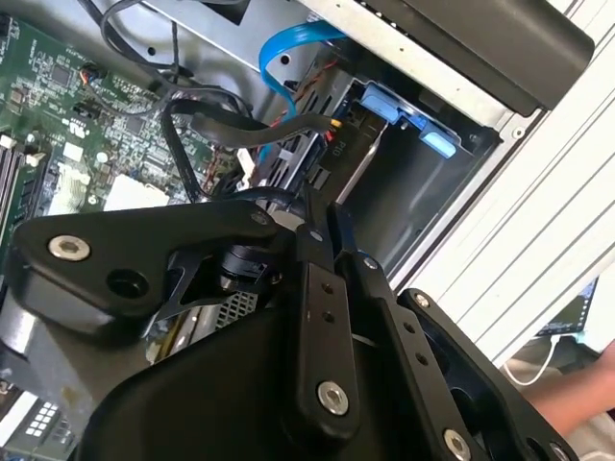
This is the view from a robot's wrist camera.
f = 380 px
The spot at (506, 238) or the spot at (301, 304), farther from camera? The spot at (506, 238) is further.
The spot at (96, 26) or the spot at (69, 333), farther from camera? The spot at (96, 26) is further.
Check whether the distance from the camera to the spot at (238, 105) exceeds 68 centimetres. no
